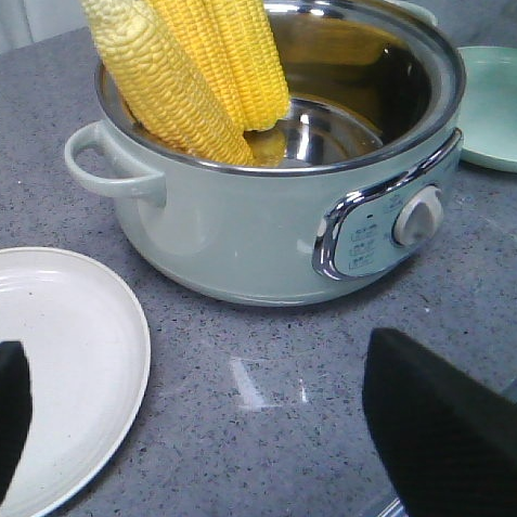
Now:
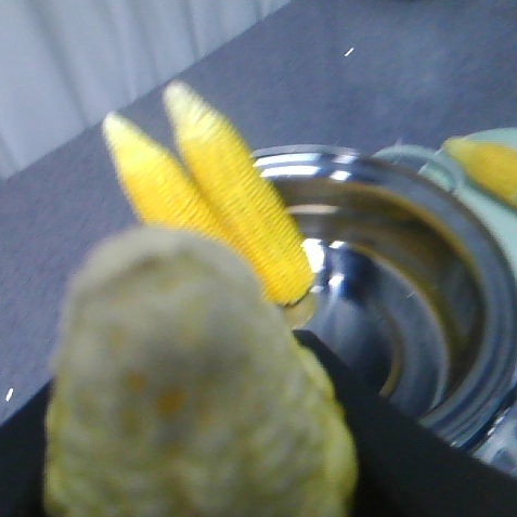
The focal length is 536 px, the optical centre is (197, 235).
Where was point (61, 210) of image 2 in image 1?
[66, 75]
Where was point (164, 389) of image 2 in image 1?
out of view
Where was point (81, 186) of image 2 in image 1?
[89, 60]
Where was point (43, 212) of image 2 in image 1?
[49, 75]
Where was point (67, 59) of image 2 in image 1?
out of view
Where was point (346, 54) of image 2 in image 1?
out of view
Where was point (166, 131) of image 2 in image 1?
hidden
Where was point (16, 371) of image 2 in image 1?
out of view
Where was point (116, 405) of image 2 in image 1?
moved
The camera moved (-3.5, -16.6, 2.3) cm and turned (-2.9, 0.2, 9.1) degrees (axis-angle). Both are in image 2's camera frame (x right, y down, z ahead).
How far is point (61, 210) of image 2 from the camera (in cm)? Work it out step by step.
Match in image 1: (66, 75)
Lens distortion: small
Corrected for the turn = (66, 75) rotated by (2.9, -0.2, -9.1) degrees = (36, 68)
Shift in y = 68 - 210 = -142 px
Pixels from centre = 68 - 235 = -167 px
Depth = (focal length × move down - pixels from centre × move ahead) / shift = (536 × (-16.6) - (-167) × 2.3) / (-142) = (-8897.6 - (-384.1)) / (-142) = -8513.5 / (-142) = 60.0 cm
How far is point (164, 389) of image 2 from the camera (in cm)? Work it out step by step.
Match in image 1: out of view, so can't triangulate
Estimated depth ≈ 7.0 cm
